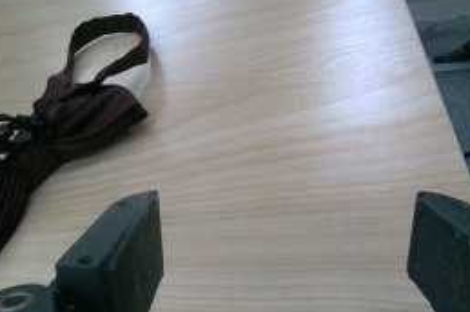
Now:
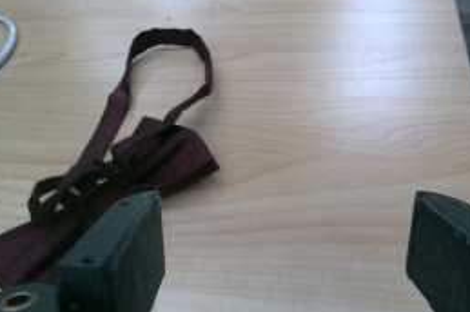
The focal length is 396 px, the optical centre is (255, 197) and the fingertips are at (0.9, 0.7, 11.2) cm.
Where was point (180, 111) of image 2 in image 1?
[111, 74]
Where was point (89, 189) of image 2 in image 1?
[4, 139]
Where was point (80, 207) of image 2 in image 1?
[2, 162]
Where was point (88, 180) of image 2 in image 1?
[1, 129]
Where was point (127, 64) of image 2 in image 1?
[70, 53]
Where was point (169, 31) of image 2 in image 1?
[110, 18]
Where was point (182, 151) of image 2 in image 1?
[110, 105]
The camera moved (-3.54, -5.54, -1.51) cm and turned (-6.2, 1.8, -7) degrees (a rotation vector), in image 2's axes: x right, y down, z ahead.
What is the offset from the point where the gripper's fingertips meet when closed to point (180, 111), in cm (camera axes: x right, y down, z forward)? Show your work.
Match in image 1: (111, 74)
Lens distortion: small
Corrected for the turn = (111, 74) rotated by (6.2, -1.8, 7) degrees = (110, 5)
Disparity in y = 5 - 111 = -106 px
Pixels from centre = 5 - 197 = -192 px
Depth = (focal length * move down - pixels from centre * move ahead) / disparity = (396 * (-5.54) - (-192) * (-1.51)) / (-106) = (-2193.84 - 289.92) / (-106) = -2483.76 / (-106) = 23.4 cm
Right of the camera = (x - centre x) * depth / focal length = (180 - 255) * 23.4 / 396 = -4.4 cm
Down from the camera = (y - centre y) * depth / focal length = (111 - 197) * 23.4 / 396 = -5.1 cm
Offset = (right, down, depth) - fingertips = (-4.4, -5.1, 23.4) - (0.9, 0.7, 11.2) = (-5.3, -5.8, 12.2) cm
Between the fingers? no
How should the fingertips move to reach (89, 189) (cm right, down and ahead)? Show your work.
Match in image 1: (4, 139)
Lens distortion: small
Corrected for the turn = (4, 139) rotated by (6.2, -1.8, 7) degrees = (-9, 60)
Disparity in y = 60 - 189 = -129 px
Pixels from centre = 60 - 197 = -137 px
Depth = (focal length * move down - pixels from centre * move ahead) / disparity = (396 * (-5.54) - (-137) * (-1.51)) / (-129) = (-2193.84 - 206.87) / (-129) = -2400.71 / (-129) = 18.6 cm
Right of the camera = (x - centre x) * depth / focal length = (89 - 255) * 18.6 / 396 = -7.8 cm
Down from the camera = (y - centre y) * depth / focal length = (189 - 197) * 18.6 / 396 = -0.4 cm
Offset = (right, down, depth) - fingertips = (-7.8, -0.4, 18.6) - (0.9, 0.7, 11.2) = (-8.7, -1.1, 7.4) cm
Between the fingers? no
